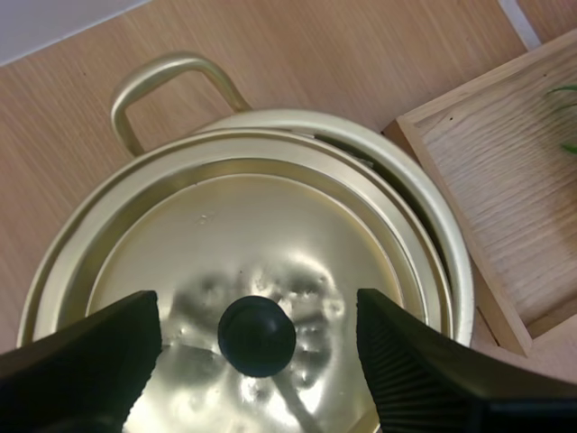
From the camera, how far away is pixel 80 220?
14.0 centimetres

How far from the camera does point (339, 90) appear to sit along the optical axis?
9.35 inches

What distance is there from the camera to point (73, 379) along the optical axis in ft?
0.237

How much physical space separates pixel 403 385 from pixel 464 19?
0.265 metres

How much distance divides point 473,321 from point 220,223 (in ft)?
0.402

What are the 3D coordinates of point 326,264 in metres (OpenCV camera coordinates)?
(0.014, 0.021, 0.153)

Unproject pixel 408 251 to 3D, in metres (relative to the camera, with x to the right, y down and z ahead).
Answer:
(0.052, 0.016, 0.159)

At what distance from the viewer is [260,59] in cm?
23.6

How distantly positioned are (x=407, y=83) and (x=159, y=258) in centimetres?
19.7

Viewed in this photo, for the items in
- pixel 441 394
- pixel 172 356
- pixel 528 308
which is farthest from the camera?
pixel 528 308

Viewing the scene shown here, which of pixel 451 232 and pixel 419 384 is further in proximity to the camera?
pixel 451 232

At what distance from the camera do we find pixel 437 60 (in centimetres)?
24.4

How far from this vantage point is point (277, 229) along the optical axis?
0.154 m

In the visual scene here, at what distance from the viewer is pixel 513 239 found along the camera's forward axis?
22.6 cm

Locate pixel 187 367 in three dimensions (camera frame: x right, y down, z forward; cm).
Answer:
(-4.4, 6.2, 14.3)

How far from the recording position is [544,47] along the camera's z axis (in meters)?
0.224

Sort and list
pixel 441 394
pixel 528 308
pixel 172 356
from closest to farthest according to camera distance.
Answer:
pixel 441 394 < pixel 172 356 < pixel 528 308

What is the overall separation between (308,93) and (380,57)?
0.057 meters

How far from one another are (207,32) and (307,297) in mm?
192

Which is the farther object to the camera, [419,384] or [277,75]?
[277,75]

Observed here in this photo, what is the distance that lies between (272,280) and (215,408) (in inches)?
2.22

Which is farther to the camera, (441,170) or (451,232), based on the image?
(441,170)

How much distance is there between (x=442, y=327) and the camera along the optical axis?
0.155 m
